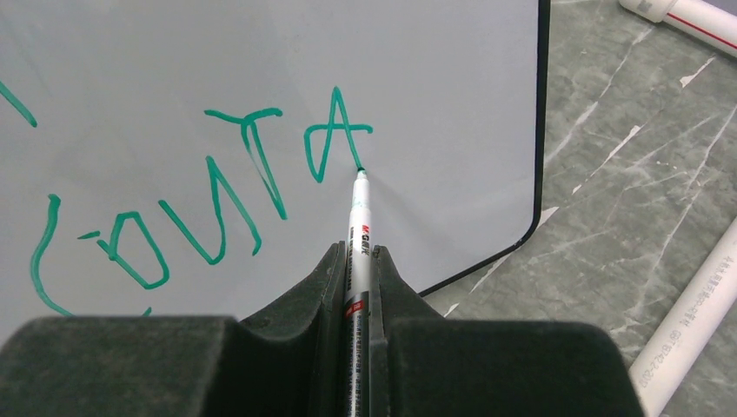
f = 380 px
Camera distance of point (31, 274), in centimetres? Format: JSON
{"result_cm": 15.5}
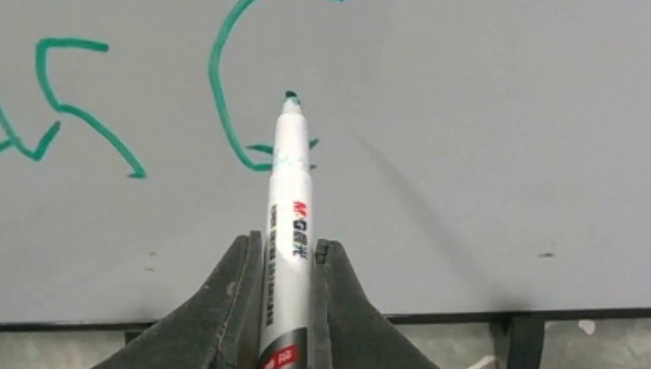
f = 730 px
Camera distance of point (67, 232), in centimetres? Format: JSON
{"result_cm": 26.3}
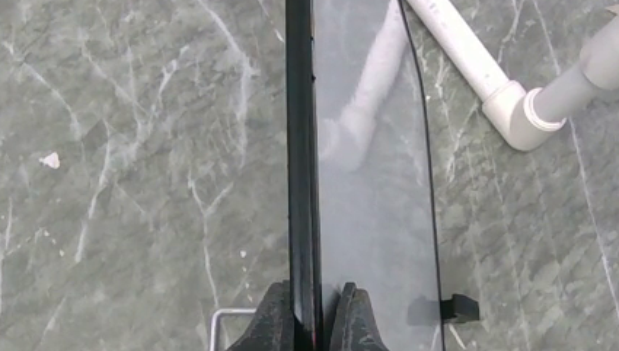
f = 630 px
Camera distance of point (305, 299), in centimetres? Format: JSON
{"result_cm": 11.8}
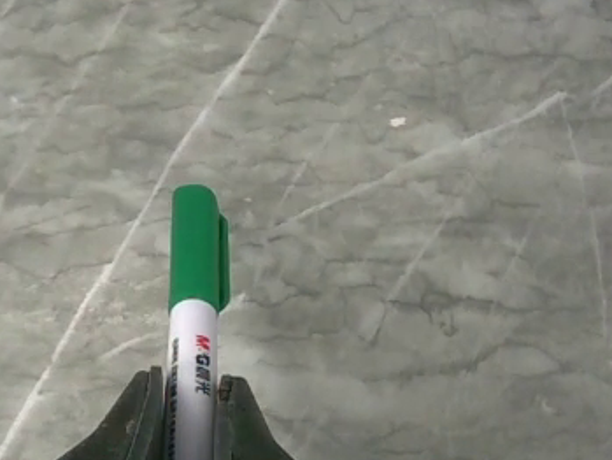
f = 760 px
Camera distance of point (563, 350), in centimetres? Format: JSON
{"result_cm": 21.2}
